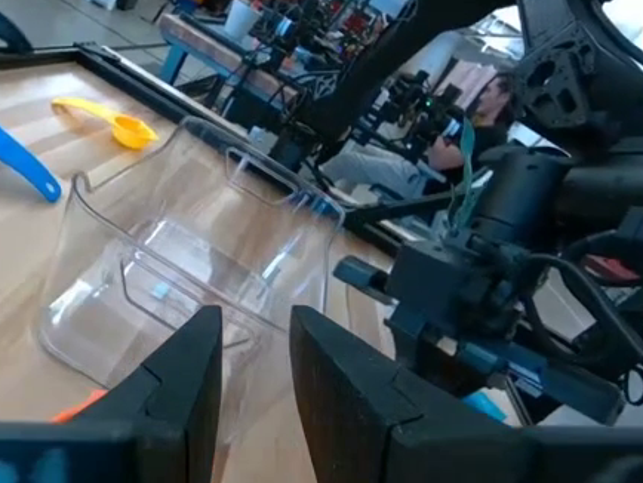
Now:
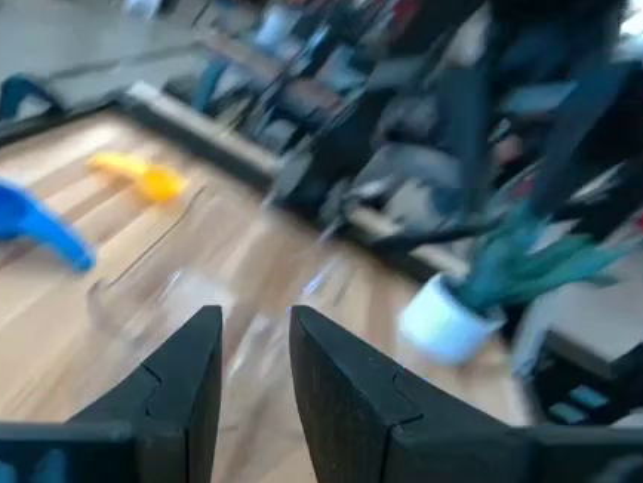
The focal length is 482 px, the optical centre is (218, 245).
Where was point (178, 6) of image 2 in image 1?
[136, 4]
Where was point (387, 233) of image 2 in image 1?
[357, 205]
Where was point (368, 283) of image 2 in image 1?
[341, 254]
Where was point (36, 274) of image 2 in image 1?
out of view
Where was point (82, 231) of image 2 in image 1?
[47, 164]
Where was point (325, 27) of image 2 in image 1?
[288, 21]
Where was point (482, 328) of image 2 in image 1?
hidden
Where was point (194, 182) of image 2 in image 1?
[166, 139]
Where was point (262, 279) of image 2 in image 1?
[240, 235]
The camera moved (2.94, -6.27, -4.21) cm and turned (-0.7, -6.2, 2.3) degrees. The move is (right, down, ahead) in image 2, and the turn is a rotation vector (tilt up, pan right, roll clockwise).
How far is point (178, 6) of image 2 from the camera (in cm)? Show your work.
Same point in image 1: (136, 4)
Lens distortion: small
Corrected for the turn = (136, 4) rotated by (0.7, 6.2, -2.3) degrees = (179, 2)
Shift in y = 2 - 6 = -4 px, too small to triangulate
Depth by eye ≈ 533.1 cm
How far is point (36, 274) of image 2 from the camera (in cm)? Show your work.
Same point in image 1: out of view, so can't triangulate
Depth by eye ≈ 44.4 cm
